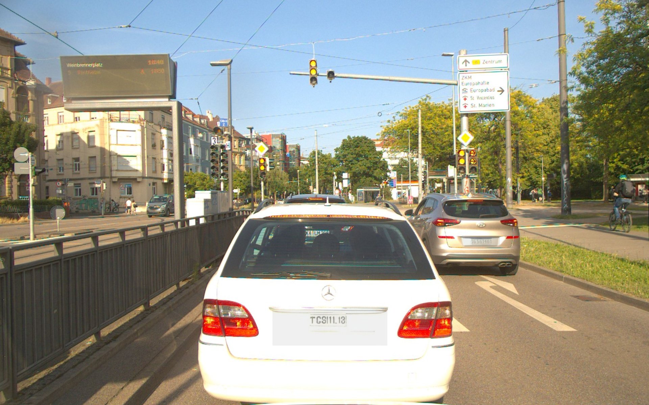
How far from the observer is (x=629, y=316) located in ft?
23.9

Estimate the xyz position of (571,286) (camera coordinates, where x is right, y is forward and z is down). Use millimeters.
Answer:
(4323, 9774, 1482)

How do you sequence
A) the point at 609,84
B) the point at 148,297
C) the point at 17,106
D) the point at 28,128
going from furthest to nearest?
the point at 17,106, the point at 28,128, the point at 609,84, the point at 148,297

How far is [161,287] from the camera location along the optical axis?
6.93 meters

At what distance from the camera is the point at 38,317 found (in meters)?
3.84

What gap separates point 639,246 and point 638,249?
859mm

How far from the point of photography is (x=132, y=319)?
585cm

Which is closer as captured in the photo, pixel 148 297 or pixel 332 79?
pixel 148 297

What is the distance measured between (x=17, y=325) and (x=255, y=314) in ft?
5.30

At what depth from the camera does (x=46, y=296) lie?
401cm

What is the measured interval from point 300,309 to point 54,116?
279 feet

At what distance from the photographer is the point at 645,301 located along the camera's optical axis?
26.0 feet

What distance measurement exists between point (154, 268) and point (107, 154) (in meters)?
72.4

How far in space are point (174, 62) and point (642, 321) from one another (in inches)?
298

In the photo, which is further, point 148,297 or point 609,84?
point 609,84

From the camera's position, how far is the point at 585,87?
82.4 feet

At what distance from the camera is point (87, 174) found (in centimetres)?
7460

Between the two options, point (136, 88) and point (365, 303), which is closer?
point (365, 303)

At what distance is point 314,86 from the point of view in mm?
19016

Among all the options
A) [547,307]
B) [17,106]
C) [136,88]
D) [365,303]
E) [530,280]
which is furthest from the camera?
[17,106]

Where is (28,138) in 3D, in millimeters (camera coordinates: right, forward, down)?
(-22656, 40996, -4340)

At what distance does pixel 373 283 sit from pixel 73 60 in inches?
273

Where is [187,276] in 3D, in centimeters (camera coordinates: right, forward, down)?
(-215, 822, 111)
